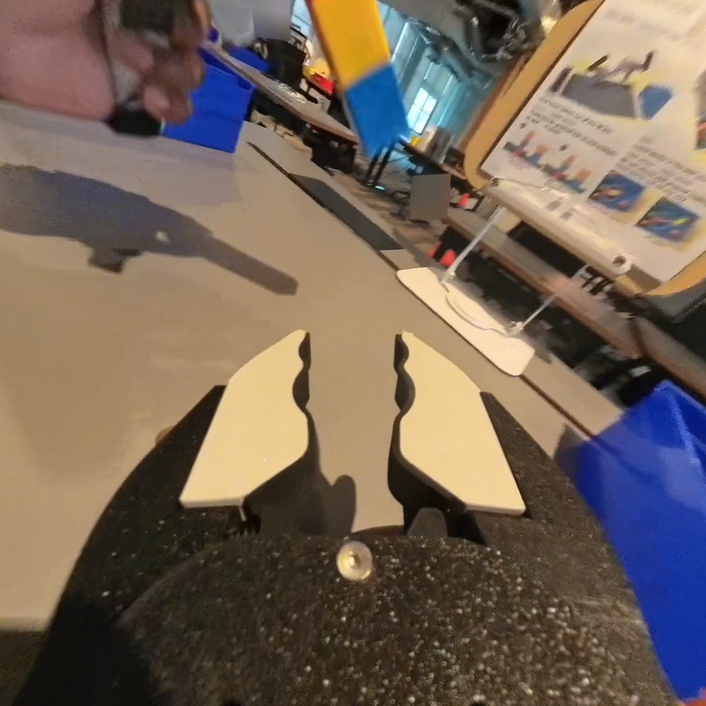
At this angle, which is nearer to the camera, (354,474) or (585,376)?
(354,474)

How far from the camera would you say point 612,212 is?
373mm

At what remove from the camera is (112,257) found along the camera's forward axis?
22.6cm

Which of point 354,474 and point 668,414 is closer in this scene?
point 354,474

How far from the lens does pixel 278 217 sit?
0.409 metres

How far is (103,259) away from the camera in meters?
0.221

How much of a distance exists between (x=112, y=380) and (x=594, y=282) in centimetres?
440.8

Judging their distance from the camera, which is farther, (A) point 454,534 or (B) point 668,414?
(B) point 668,414

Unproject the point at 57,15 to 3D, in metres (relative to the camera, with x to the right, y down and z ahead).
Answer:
(-0.134, -0.153, 0.134)

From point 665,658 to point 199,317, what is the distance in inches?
11.64

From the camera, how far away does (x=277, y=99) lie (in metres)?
1.998

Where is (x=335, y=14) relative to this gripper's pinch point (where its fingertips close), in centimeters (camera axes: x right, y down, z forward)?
(-0.9, -16.9, 1.5)

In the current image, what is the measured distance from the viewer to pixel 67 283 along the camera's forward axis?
0.193 metres

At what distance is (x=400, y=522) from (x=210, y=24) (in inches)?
12.05

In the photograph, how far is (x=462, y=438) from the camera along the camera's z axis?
7.5 cm

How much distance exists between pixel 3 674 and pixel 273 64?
4.291m

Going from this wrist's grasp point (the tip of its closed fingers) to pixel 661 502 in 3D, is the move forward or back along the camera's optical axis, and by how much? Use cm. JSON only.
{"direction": "forward", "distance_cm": 3.1}

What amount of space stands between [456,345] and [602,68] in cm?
38.1

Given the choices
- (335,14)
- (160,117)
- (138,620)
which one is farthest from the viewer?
(160,117)

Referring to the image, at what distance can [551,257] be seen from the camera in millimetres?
2522

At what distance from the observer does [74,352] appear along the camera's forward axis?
0.165 m

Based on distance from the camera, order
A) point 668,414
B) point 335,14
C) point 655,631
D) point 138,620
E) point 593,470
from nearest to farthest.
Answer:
point 138,620
point 655,631
point 335,14
point 668,414
point 593,470

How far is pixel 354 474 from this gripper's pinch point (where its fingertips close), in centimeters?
10.0

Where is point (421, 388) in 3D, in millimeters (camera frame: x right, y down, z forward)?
(21, 11, 91)

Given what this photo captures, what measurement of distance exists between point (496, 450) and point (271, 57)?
170.58 inches

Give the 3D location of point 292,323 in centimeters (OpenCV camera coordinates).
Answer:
(-5.4, -2.6, 26.6)

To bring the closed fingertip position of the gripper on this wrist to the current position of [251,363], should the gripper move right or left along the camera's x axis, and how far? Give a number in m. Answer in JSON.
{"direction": "left", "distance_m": 0.034}
